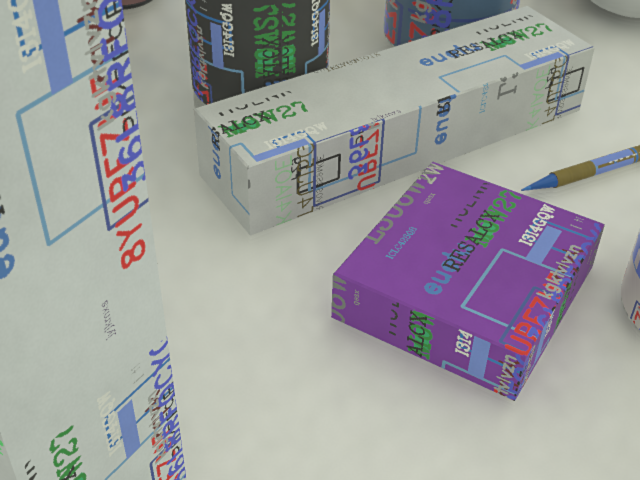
### Range to the box @ (386, 115) (centimetres)?
I'd say 40.4 cm.

### What's the spatial distance between the spot at pixel (427, 216) and the box @ (386, 115) (centimetres)?
About 5.6 cm apart.

### How far are the spot at pixel (30, 224) and the spot at pixel (446, 32) from each other (centimetres)?
Somewhere around 31.1 cm.

### Of the two, the spot at pixel (459, 443) and the spot at pixel (446, 32), which one is farther back?
The spot at pixel (446, 32), by depth.

### Quick one: depth of the spot at pixel (281, 136) (centimetres)?
Estimated at 39.1 cm.

